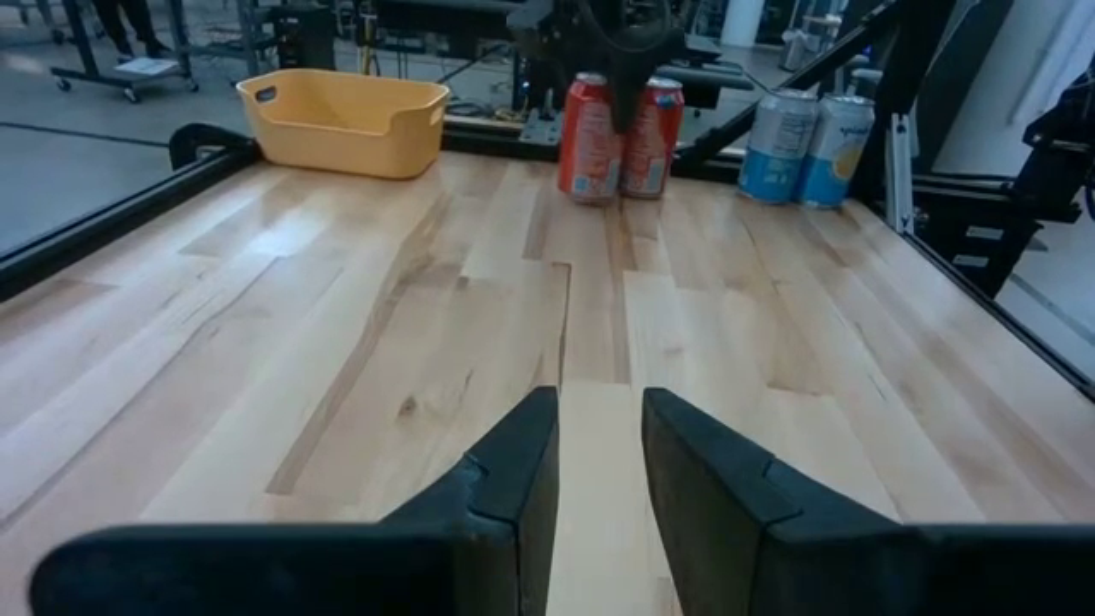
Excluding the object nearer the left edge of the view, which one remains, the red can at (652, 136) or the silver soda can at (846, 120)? the silver soda can
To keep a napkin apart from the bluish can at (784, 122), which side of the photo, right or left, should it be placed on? left
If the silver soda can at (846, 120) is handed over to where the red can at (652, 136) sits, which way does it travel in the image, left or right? left
